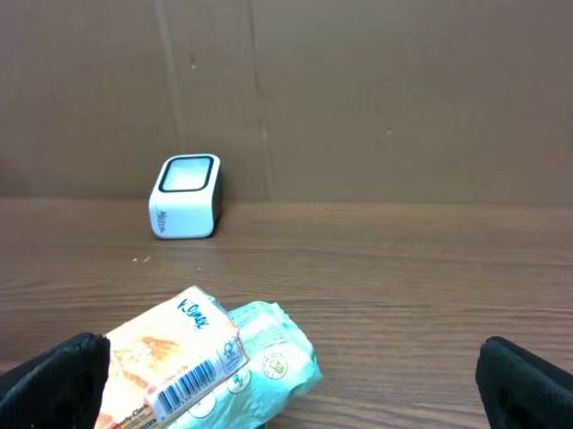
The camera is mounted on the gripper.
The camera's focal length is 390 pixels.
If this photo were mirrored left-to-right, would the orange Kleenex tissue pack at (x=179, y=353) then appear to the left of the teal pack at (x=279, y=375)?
no

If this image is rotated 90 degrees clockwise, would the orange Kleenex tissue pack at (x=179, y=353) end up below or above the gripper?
above

